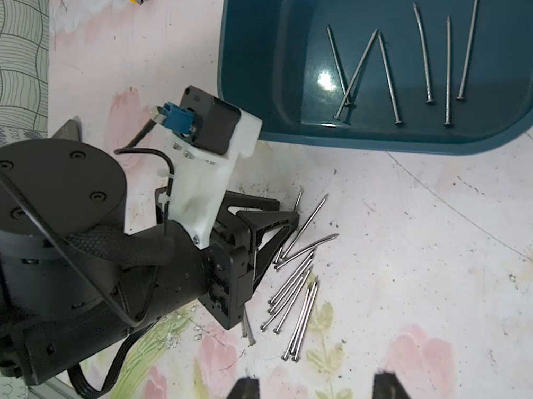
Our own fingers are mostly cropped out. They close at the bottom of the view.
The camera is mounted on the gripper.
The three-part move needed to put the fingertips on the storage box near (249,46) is 2.3 inches to the left, 2.2 inches up and 10.9 inches forward.
